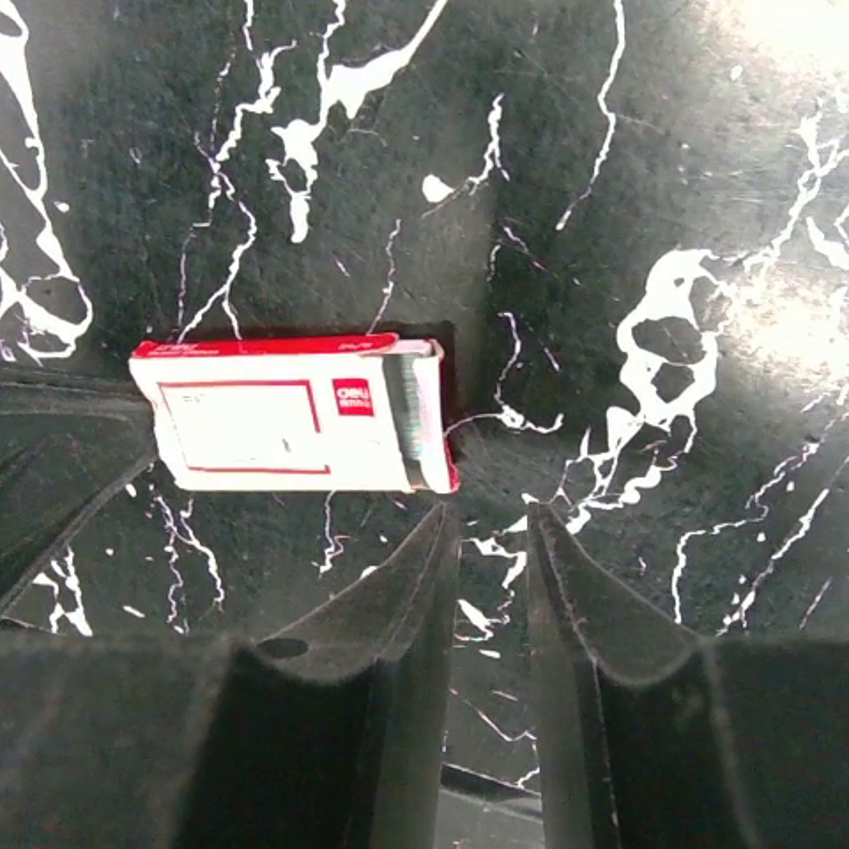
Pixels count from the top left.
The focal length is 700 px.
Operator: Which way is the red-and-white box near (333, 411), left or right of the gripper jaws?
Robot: Left.
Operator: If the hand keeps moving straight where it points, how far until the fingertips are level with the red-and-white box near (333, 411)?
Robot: 0.032 metres.
